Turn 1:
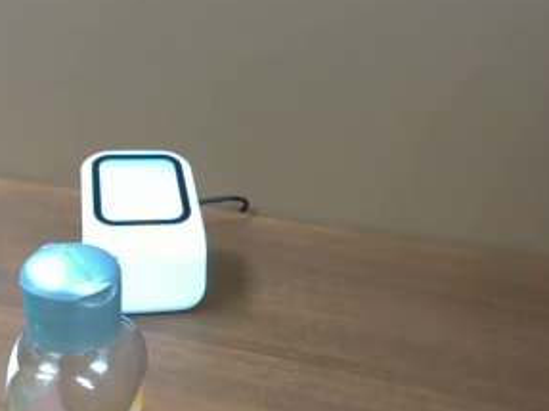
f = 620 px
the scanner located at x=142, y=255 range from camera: 0.437 metres.
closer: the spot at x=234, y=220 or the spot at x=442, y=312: The spot at x=442, y=312.
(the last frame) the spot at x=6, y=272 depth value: 0.489 metres.
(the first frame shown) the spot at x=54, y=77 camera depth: 0.625 metres.
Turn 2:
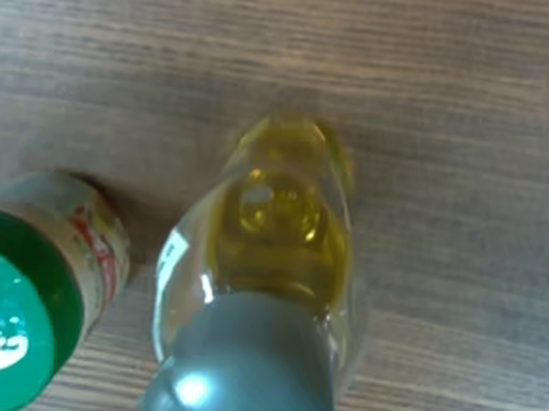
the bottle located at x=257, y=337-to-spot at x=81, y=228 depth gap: 0.118 metres.
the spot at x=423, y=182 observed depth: 0.245 metres.
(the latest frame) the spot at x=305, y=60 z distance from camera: 0.236 metres.
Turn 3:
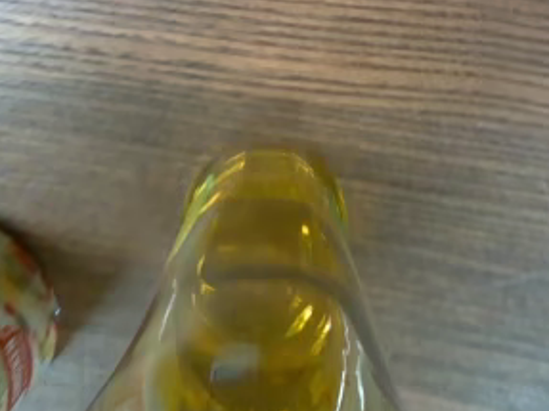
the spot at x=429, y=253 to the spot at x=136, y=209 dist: 0.088 metres.
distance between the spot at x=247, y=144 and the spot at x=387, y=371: 0.084 metres.
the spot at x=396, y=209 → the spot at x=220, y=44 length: 0.068 metres.
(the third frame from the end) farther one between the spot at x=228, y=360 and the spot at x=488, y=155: The spot at x=488, y=155.
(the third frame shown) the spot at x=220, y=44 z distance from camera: 0.172 metres.
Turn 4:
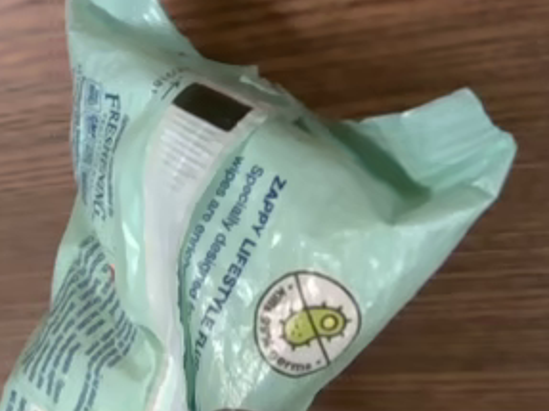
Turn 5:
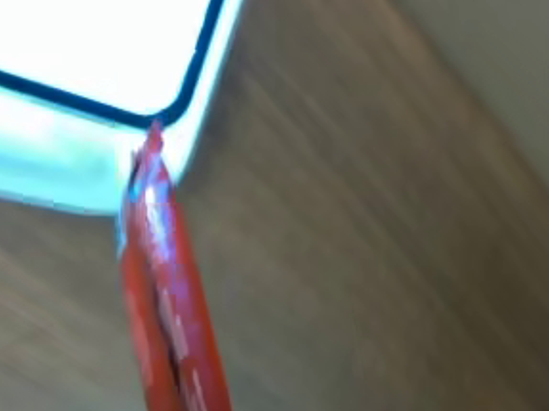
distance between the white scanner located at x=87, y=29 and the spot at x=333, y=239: 0.190 metres.
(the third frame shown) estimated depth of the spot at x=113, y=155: 0.182 metres.
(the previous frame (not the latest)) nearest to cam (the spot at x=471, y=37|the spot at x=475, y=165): The spot at x=475, y=165.
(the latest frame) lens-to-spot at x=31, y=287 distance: 0.231 metres.
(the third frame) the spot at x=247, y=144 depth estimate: 0.179 metres.
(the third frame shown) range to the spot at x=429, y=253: 0.185 metres.
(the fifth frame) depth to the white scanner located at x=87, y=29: 0.176 metres.
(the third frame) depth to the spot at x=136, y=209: 0.186 metres.
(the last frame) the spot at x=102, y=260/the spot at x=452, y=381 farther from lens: The spot at x=452, y=381.
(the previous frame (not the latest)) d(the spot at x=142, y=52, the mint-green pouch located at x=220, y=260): 0.037 metres.
